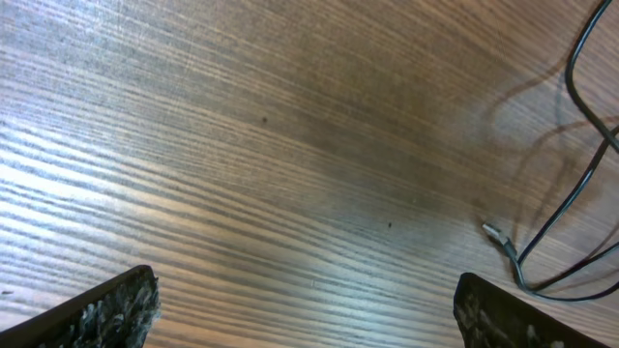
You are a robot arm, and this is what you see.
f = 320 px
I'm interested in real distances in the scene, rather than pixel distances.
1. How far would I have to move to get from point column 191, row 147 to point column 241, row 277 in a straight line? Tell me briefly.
Roughly 8.3 cm in a straight line.
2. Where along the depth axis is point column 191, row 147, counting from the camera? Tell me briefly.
15.0 cm.
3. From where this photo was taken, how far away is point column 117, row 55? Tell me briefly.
It's about 13.0 cm away.
